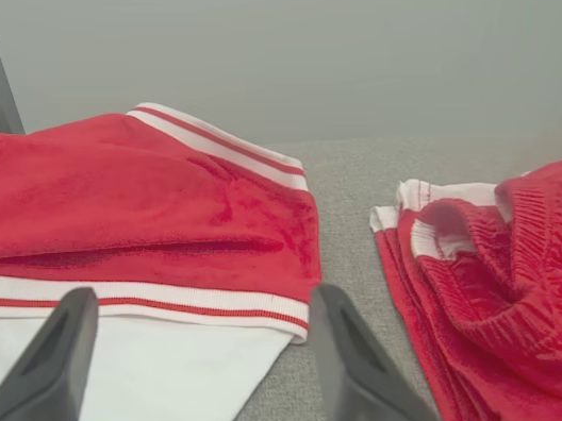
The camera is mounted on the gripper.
**130cm: is the spot at pixel <61, 66> farther than that from the camera? True or false?**
false

**Tell me the distance between the camera and the spot at pixel <115, 148>. [centimetres] Tell me briefly.**
The camera is 24.8cm from the spot at pixel <115, 148>.

**how far is it the spot at pixel <514, 182> to the spot at pixel <403, 110>
[centimetres] Tell me briefly.**
42.5cm or so.

**How distant is the spot at pixel <115, 148> from the spot at pixel <470, 146>? [centimetres] Tell me briefly.**
Best guess: 25.6cm.

**I need the depth offset of the spot at pixel <470, 146> relative to the spot at pixel <218, 161>, please. [centimetres] Tell me briefly.**
About 12.3cm further away.

**What's the camera's distance to the spot at pixel <403, 110>? [centimetres] Tell me briefly.**
Somewhere near 66.8cm.

**What's the z-distance of the spot at pixel <514, 182> from the camera? [centimetres] Tell me briefly.**
25.8cm.

